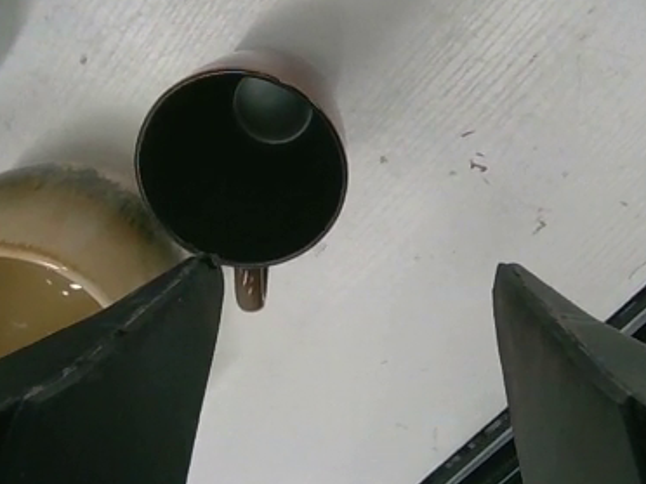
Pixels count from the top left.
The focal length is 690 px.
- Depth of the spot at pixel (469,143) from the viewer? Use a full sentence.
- The depth of the spot at pixel (469,143) is 296 millimetres.
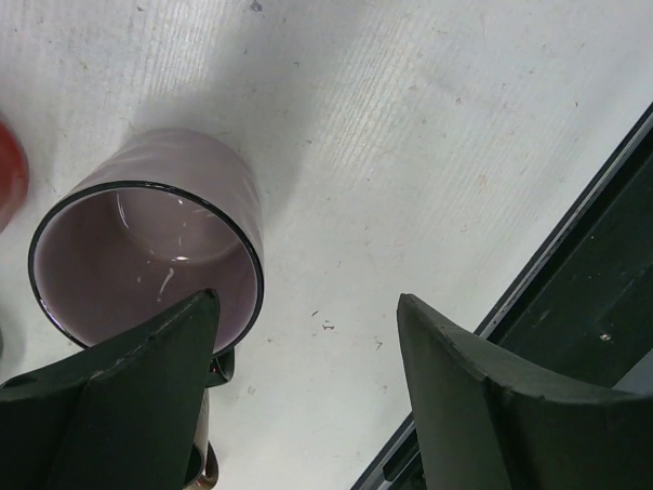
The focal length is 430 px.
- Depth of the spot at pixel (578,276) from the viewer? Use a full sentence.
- The depth of the spot at pixel (578,276) is 303 millimetres.
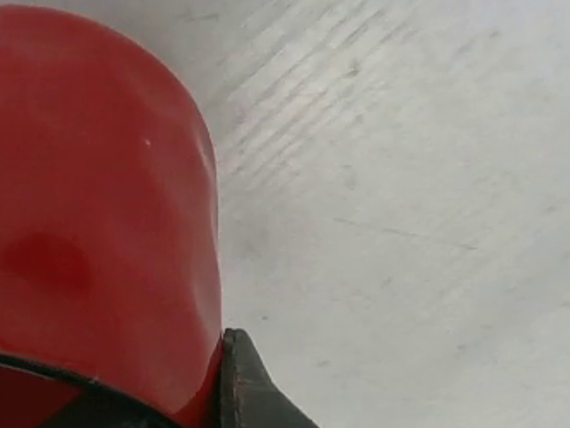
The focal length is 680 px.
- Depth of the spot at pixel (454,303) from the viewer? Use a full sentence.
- The depth of the spot at pixel (454,303) is 227 millimetres.
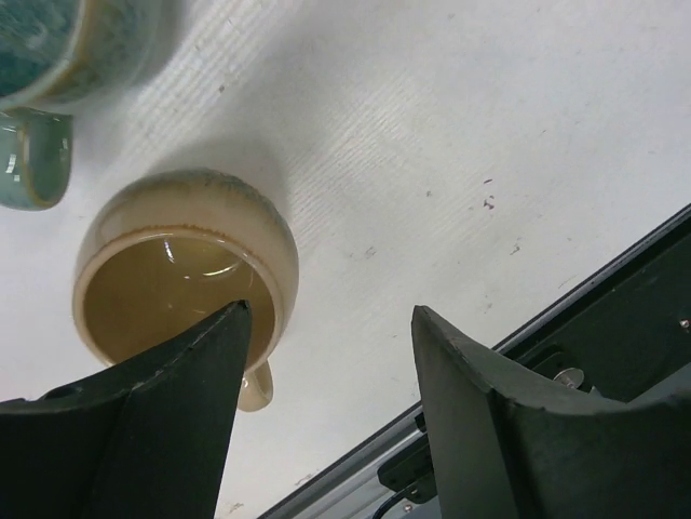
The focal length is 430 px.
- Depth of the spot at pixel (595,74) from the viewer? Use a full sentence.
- The depth of the spot at pixel (595,74) is 243 millimetres.
